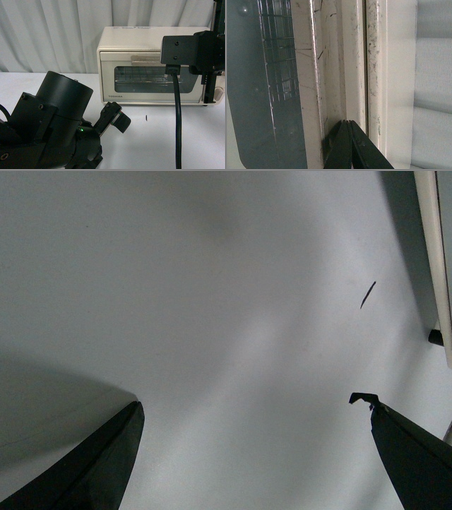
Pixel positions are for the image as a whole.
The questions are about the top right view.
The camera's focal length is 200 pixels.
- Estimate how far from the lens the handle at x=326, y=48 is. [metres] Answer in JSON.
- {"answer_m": 0.086}
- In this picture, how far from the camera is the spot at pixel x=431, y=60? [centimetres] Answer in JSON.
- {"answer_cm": 27.5}
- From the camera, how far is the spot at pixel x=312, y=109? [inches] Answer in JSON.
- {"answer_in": 3.4}
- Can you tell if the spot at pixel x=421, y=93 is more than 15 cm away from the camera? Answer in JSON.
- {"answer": true}
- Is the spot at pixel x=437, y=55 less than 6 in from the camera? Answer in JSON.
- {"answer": false}
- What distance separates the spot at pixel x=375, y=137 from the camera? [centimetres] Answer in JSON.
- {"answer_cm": 10.9}
